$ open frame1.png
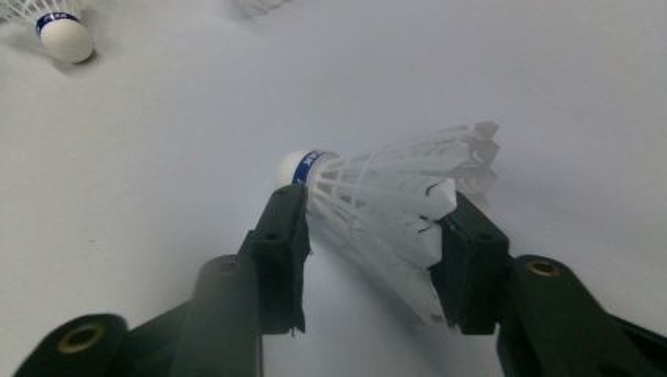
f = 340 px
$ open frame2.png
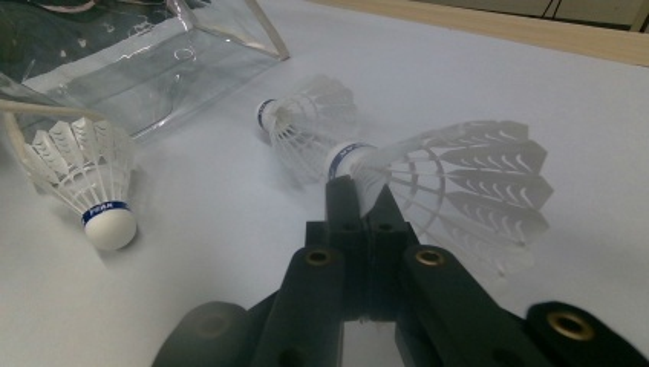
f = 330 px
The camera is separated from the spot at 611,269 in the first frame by 12.4 cm.
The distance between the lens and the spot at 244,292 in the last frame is 16.8 cm.
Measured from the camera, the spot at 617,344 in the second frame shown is 5.2 cm away.
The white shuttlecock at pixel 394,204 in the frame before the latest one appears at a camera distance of 8.6 cm.
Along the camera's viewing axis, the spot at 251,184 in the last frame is 22.2 cm out.
